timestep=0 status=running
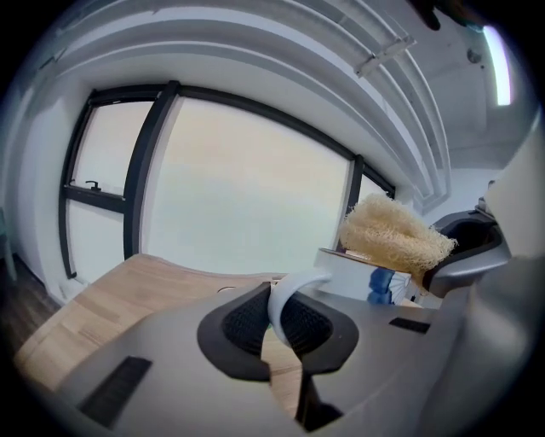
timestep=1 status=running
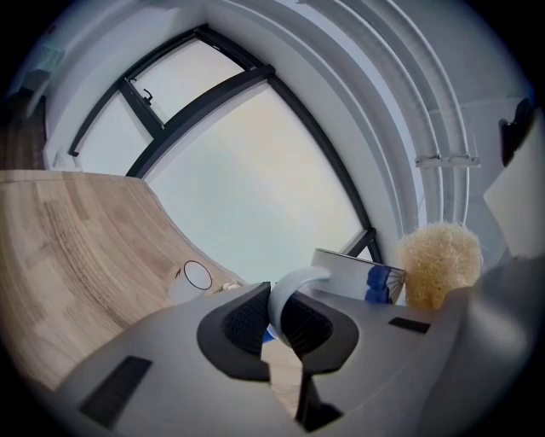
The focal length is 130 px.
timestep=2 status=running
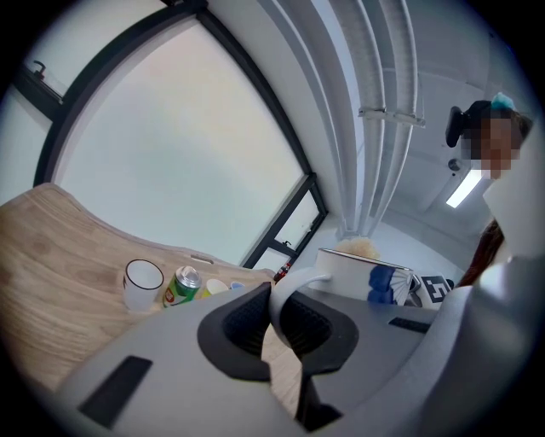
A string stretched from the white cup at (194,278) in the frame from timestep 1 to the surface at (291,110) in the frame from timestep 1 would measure 46 in.
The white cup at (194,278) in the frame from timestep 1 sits 9 in from the camera.
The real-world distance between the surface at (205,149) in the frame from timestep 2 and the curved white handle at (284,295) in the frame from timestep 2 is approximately 33 in.
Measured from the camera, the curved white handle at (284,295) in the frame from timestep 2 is 3 in away.
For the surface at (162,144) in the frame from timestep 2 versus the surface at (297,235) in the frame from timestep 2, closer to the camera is the surface at (162,144) in the frame from timestep 2.
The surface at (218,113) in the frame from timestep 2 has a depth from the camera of 24 in.
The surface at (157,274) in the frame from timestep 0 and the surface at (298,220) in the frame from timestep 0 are 36 in apart.
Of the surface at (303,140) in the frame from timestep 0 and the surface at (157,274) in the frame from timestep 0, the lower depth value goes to the surface at (157,274) in the frame from timestep 0.
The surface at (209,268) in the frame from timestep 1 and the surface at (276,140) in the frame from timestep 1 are 35 in apart.
